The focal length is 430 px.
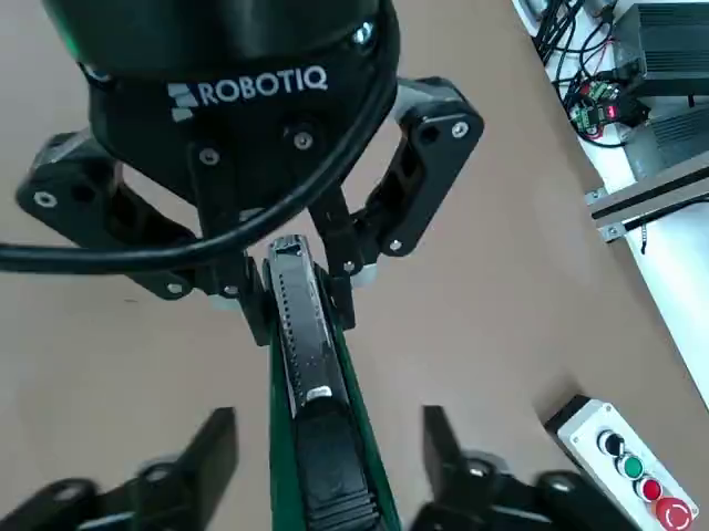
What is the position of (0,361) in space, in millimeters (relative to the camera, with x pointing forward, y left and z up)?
(555, 463, -122)

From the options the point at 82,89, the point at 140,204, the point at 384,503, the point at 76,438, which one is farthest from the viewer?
the point at 82,89

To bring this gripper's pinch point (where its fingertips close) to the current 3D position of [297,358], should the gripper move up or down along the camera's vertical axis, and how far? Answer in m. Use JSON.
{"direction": "up", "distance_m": 0.025}

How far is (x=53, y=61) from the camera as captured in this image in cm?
61.3

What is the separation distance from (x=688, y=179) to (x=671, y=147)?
21.1cm

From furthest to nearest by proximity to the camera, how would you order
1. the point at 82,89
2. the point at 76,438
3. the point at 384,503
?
the point at 82,89, the point at 76,438, the point at 384,503

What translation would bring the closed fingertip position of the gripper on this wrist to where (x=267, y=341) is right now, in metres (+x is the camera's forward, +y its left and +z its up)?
(0.014, 0.026, 0.025)

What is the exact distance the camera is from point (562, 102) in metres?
0.669

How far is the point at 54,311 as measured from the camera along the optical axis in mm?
567

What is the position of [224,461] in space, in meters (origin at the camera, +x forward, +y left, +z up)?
(0.133, 0.041, -0.061)

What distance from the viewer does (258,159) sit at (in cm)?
11.1

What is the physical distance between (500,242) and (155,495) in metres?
0.587

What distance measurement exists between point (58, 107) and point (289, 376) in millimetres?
671

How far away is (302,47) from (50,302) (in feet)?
2.088

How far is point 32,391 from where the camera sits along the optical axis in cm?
55.2

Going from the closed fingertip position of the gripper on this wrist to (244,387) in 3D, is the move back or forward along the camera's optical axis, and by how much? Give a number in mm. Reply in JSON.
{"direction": "forward", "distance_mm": 413}

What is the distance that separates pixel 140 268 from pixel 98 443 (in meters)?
0.583

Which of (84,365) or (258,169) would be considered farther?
(84,365)

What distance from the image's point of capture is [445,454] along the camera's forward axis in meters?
0.112

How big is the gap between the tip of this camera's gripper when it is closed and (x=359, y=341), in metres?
0.434

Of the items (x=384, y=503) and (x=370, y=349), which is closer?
(x=384, y=503)

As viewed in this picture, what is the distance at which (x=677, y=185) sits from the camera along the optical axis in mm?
473

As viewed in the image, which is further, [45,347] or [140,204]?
[45,347]

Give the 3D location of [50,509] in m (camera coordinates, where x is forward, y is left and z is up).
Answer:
(0.092, 0.066, -0.052)

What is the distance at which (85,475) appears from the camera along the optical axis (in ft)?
1.779

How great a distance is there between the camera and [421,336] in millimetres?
593

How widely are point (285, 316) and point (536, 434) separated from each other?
1.815 ft
